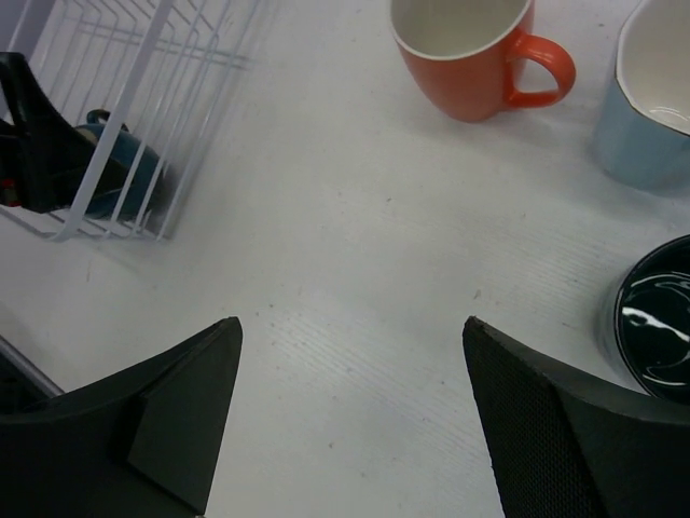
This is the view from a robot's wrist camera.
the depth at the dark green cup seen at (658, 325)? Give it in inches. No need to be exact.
10 in
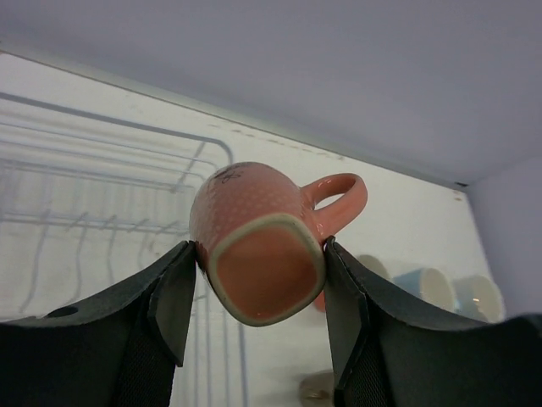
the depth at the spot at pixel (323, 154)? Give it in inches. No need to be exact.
26 in
